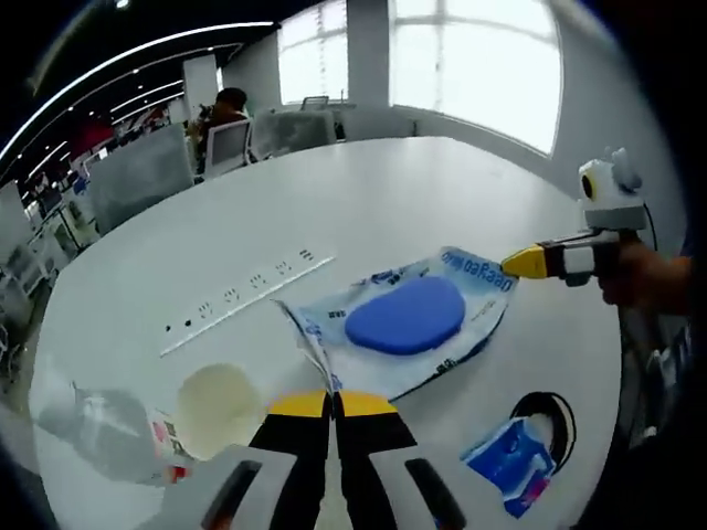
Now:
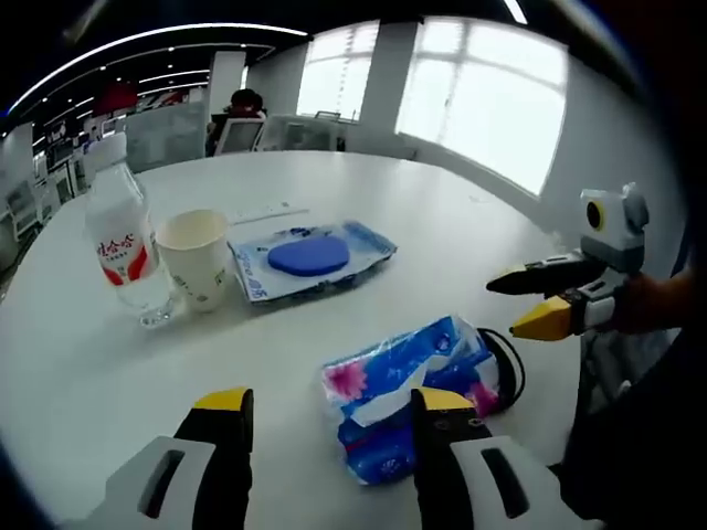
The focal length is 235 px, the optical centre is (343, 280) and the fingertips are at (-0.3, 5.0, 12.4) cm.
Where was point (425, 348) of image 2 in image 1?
[499, 456]
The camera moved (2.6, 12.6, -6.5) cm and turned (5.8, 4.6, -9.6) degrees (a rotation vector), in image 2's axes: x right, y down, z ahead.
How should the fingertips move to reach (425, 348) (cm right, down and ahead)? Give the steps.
Same point in image 1: (499, 456)
Lens distortion: too large to triangulate
Estimated depth ~ 16.8 cm
Right of the camera ~ 6.3 cm
Down from the camera ~ 5.2 cm
Offset = (right, down, depth) - fingertips = (6.3, 5.2, 16.8) - (-0.3, 5.0, 12.4) = (6.6, 0.2, 4.4) cm
Between the fingers? no
